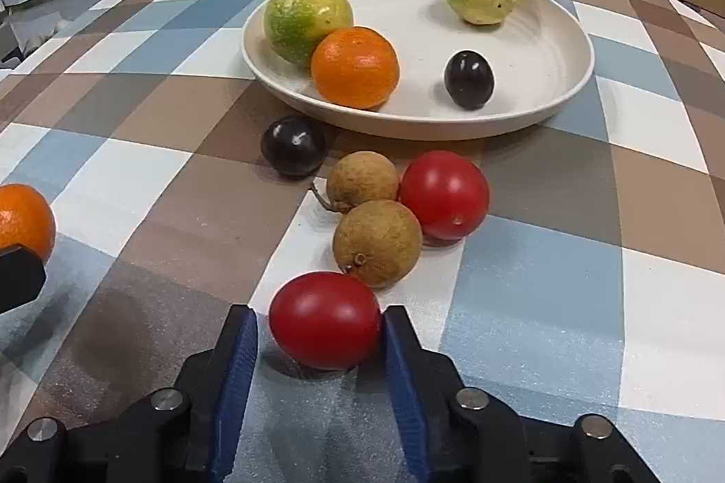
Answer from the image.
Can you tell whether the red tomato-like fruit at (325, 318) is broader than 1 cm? Yes.
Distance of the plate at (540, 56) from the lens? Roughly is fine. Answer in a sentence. Seen from the camera, the plate at (540, 56) lies at a depth of 21 cm.
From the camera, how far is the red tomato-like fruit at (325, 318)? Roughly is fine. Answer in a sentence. The red tomato-like fruit at (325, 318) lies at roughly 11 cm from the camera.
